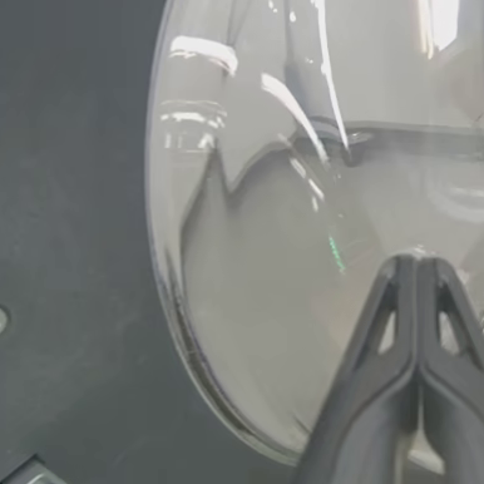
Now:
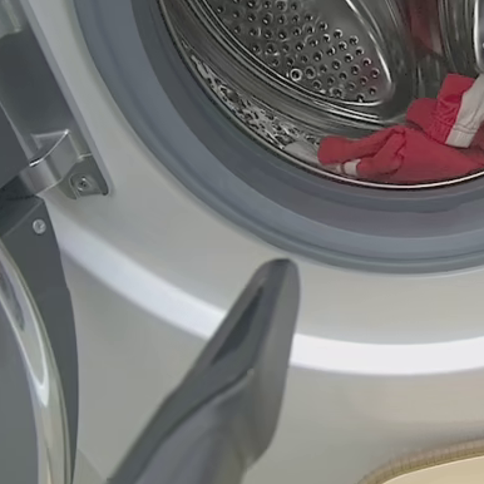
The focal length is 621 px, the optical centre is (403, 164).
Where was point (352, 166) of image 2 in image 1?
out of view
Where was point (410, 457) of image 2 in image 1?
out of view
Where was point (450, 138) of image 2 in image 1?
out of view
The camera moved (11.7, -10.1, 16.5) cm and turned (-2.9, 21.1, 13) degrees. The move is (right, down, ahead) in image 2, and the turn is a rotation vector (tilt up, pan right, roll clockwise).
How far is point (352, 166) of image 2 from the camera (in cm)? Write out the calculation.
Match in image 1: out of view, so can't triangulate
Estimated depth ≈ 42.0 cm
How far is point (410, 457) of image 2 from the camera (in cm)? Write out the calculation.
Match in image 1: out of view, so can't triangulate
Estimated depth ≈ 43.1 cm
